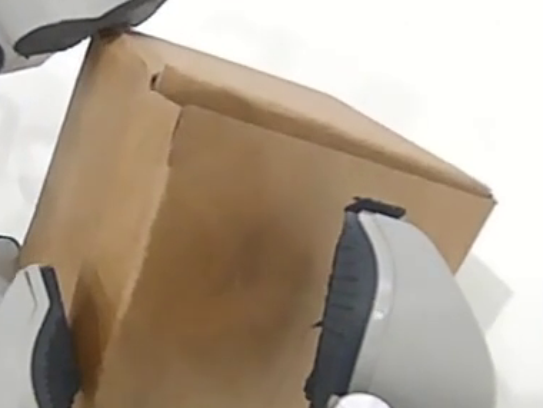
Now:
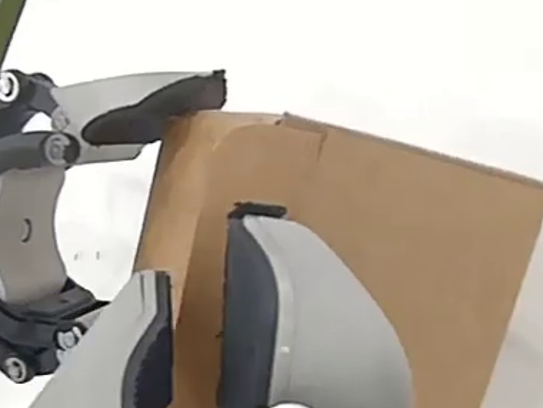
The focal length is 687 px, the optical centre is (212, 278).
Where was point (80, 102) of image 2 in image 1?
[16, 3]
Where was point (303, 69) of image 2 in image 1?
out of view
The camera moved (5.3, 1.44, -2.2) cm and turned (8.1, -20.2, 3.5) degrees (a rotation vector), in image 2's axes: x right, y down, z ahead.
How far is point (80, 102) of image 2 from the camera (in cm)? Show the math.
In image 1: (16, 3)
Lens distortion: small
Corrected for the turn = (16, 3) rotated by (-8.1, 20.2, -3.5) degrees = (254, 123)
Disparity in x = 254 − 80 = 174 px
Pixels from centre = 254 − 212 = 42 px
Depth = (focal length × move right − pixels from centre × move ahead) / disparity = (687 × 5.3 − 42 × (-2.2)) / 174 = (3641.1 − (-92.4)) / 174 = 3733.5 / 174 = 21.5 cm
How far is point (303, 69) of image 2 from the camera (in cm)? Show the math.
In image 1: out of view, so can't triangulate
Depth ≈ 31.6 cm
